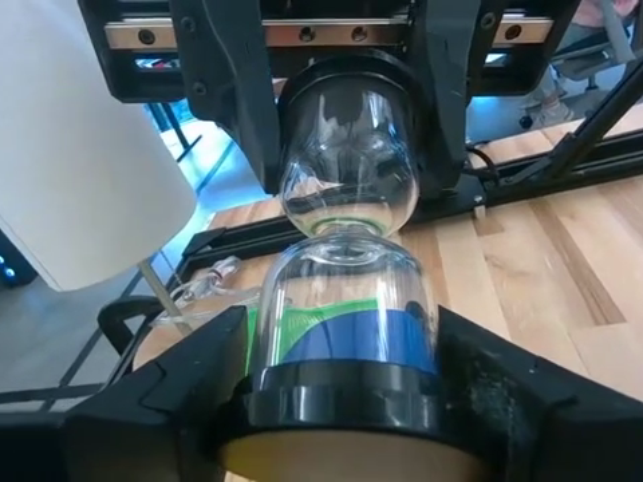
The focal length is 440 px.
**Next, the distance between the spot at pixel column 508, row 118 and the tall white cylinder @ column 51, row 159.**
about 246.6 centimetres

**Camera distance of the tall white cylinder @ column 51, row 159?**
about 30.1 centimetres

**The spot at pixel column 508, row 118 and the spot at pixel column 299, row 277: which of them is farther from the lens?**
the spot at pixel column 508, row 118

**Work out how far the spot at pixel column 70, row 300 is from the camera's viewpoint.**
about 265.7 centimetres

**Which is nearest the camera out of the spot at pixel column 118, row 249 and the spot at pixel column 150, row 279?**
the spot at pixel column 118, row 249

**So how far away from us is the spot at pixel column 346, row 372 in this picture?**
about 6.8 centimetres

**Please report the distance between the lens and the spot at pixel column 466, row 299.**
about 43.6 centimetres

